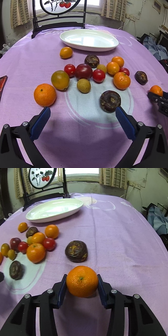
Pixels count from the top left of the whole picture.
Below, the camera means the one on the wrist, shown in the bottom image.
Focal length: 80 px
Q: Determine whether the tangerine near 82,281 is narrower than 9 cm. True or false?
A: True
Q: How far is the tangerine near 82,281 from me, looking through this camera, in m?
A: 0.090 m
